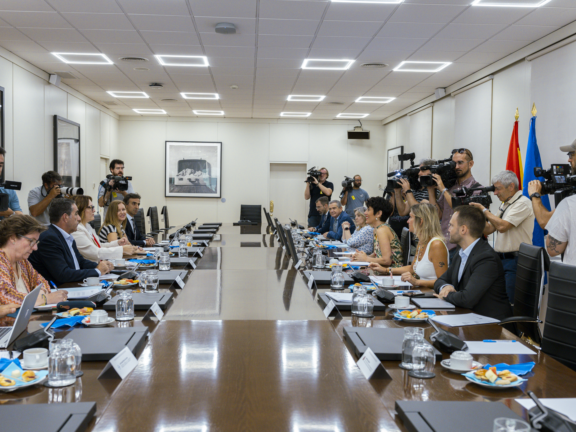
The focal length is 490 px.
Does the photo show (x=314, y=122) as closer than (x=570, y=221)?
No

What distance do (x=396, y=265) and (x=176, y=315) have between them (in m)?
2.57

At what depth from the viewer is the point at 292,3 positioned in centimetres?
438

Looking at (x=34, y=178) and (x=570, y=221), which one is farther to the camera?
(x=34, y=178)

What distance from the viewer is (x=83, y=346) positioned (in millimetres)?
1643

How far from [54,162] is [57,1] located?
3.74 metres

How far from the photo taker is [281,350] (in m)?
1.70

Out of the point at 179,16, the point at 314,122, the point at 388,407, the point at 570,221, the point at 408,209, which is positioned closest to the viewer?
the point at 388,407

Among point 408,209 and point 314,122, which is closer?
point 408,209

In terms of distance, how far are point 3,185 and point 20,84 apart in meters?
3.51

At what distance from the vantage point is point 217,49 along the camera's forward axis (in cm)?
591

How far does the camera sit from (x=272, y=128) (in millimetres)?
11913

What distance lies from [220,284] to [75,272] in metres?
1.03

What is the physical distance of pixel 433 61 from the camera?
21.0ft

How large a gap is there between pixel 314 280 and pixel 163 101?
7585 mm

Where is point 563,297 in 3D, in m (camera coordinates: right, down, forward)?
(1.20, 0.35, 2.14)

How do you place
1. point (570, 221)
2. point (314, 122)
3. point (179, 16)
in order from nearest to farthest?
point (570, 221) → point (179, 16) → point (314, 122)

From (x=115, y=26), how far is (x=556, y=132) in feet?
15.6

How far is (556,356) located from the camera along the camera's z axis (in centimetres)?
212

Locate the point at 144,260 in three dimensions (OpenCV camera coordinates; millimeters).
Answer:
(-1144, 352, 3885)

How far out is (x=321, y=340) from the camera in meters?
1.82

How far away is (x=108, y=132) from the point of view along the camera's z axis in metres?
10.8

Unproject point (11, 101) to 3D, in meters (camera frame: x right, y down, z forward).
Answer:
(-3.54, -1.47, 6.26)
